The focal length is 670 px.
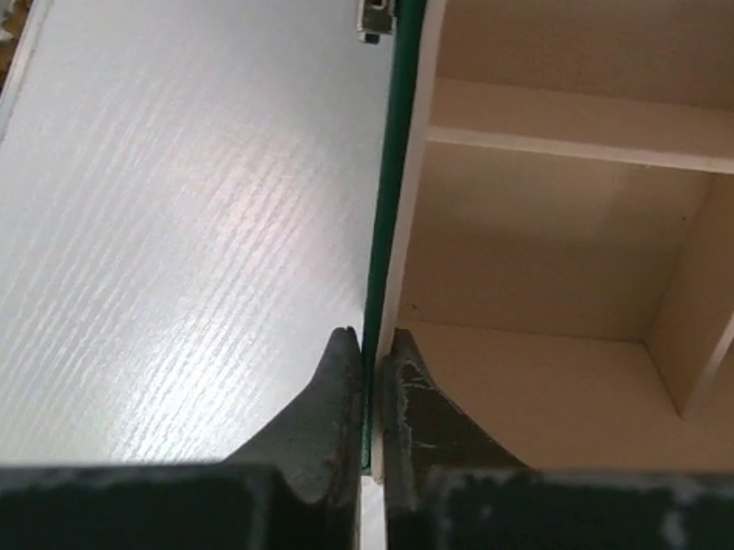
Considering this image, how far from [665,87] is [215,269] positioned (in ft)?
0.414

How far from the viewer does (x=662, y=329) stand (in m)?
0.172

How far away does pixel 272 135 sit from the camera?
168mm

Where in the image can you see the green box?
(407, 119)

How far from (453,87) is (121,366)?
0.461 feet

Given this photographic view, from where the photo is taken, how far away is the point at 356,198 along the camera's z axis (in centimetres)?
17.7

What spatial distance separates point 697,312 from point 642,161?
52 mm

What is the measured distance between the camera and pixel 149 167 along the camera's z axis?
0.572 feet

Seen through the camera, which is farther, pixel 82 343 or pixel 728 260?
pixel 82 343

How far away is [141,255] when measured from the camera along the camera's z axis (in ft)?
0.624

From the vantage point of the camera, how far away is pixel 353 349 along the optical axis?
0.128 metres

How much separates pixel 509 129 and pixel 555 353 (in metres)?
0.073

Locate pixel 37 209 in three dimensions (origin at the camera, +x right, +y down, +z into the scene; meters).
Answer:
(-0.090, -0.018, 0.183)

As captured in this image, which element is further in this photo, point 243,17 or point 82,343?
point 82,343

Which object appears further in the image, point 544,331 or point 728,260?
point 544,331

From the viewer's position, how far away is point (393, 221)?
0.110 meters

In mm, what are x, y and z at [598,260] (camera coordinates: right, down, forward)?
(60, -4, 169)

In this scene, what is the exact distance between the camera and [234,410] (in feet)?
0.735
